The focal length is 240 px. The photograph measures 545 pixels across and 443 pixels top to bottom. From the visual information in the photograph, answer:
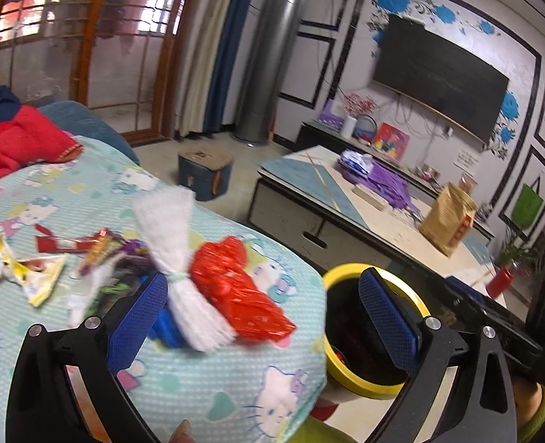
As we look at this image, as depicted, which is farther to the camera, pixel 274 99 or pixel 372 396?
pixel 274 99

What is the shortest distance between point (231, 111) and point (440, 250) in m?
2.25

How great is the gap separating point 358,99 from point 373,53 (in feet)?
1.76

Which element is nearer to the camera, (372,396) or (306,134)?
(372,396)

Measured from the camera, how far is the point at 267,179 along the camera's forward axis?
87.4 centimetres

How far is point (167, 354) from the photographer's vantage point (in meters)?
0.17

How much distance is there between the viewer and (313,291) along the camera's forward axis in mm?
285

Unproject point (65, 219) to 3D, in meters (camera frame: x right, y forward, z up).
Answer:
(-0.293, 0.239, -0.002)

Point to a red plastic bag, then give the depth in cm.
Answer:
(238,292), 21.1 cm

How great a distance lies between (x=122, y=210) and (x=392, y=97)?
7.303 ft

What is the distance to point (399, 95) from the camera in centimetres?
167.4

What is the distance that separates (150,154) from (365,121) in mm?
1904

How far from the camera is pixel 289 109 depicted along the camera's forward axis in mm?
2311

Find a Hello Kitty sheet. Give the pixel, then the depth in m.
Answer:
(222,387), 0.160 m

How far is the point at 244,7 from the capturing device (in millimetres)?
1406

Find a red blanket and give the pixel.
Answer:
(4, 146)

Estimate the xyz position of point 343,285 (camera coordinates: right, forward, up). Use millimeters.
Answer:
(139, 435, -125)

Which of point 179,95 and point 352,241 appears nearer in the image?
point 352,241

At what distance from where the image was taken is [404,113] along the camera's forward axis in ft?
5.64

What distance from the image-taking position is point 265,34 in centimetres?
171.3

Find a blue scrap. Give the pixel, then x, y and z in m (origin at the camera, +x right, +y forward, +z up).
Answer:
(167, 328), at (-0.086, 0.167, -0.090)
